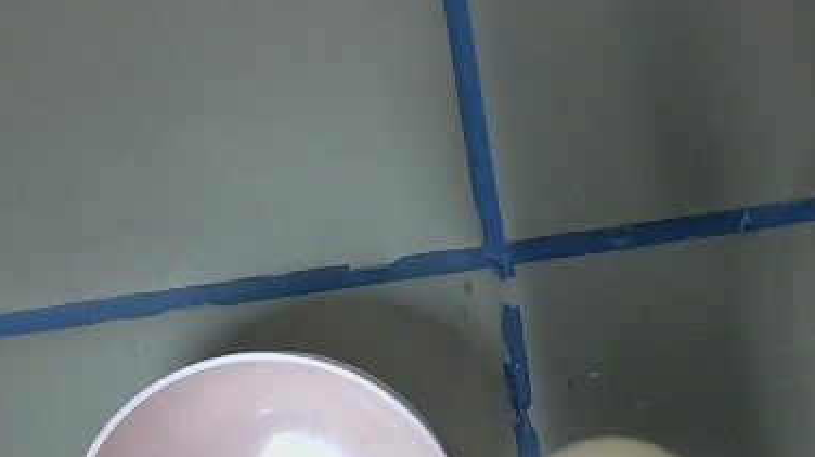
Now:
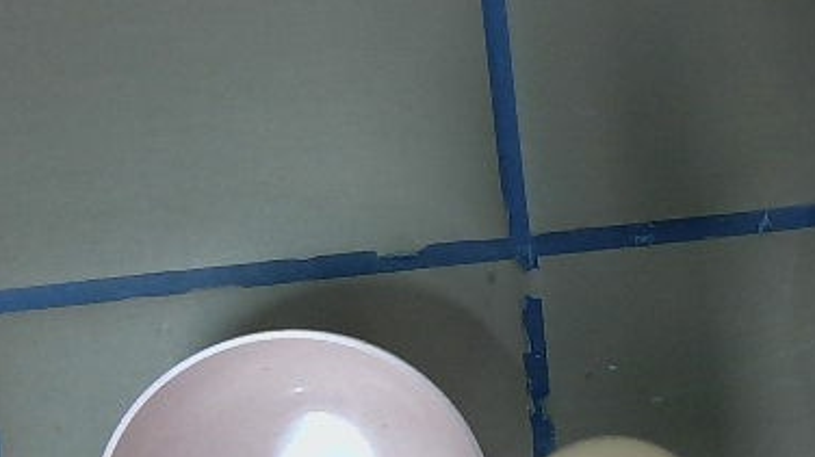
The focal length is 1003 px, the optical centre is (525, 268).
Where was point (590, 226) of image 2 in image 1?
[563, 232]
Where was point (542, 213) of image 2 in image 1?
[517, 220]
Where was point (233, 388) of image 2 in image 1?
[207, 409]
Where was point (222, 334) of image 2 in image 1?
[197, 354]
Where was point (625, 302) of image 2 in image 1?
[602, 307]
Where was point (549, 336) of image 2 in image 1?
[526, 345]
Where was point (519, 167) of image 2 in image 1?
[488, 175]
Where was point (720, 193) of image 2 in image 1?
[695, 193]
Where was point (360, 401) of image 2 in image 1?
[337, 417]
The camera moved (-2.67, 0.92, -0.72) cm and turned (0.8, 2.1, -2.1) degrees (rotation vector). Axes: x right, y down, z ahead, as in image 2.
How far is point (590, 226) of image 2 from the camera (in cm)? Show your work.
In image 1: (563, 232)
Lens distortion: small
Without the rotation = (563, 232) rotated by (-0.8, -2.1, 2.1) degrees = (527, 247)
Shift in x = 527 - 590 = -63 px
Pixels from centre = 527 - 525 = 2 px
Depth = (focal length * move right - pixels from centre * move ahead) / shift = (1003 * (-2.67) - 2 * (-0.72)) / (-63) = (-2678.01 - (-1.44)) / (-63) = -2676.57 / (-63) = 42.5 cm
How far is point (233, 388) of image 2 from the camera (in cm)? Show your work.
In image 1: (207, 409)
Lens distortion: small
Without the rotation = (207, 409) rotated by (-0.8, -2.1, 2.1) degrees = (160, 413)
Shift in x = 160 - 233 = -73 px
Pixels from centre = 160 - 525 = -365 px
Depth = (focal length * move right - pixels from centre * move ahead) / shift = (1003 * (-2.67) - (-365) * (-0.72)) / (-73) = (-2678.01 - 262.8) / (-73) = -2940.81 / (-73) = 40.3 cm
